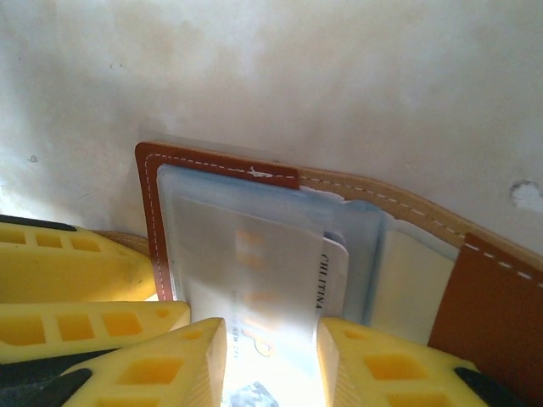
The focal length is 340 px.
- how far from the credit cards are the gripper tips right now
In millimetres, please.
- Approx. 26 mm.
